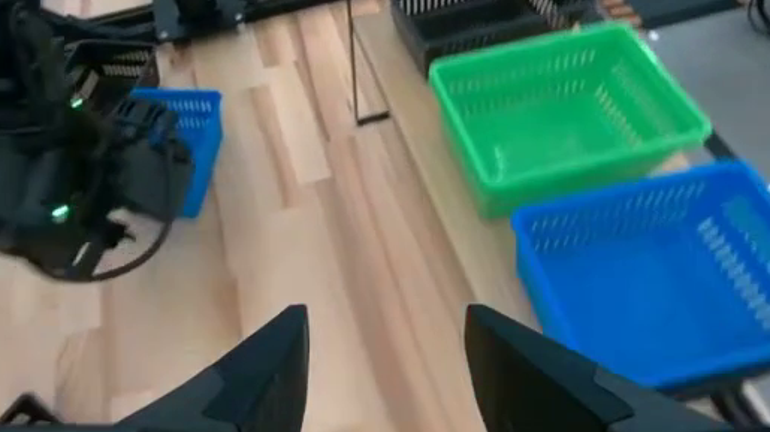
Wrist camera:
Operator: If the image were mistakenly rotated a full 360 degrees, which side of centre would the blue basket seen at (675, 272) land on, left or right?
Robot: Right
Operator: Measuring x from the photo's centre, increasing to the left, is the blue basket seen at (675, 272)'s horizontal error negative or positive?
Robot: Negative
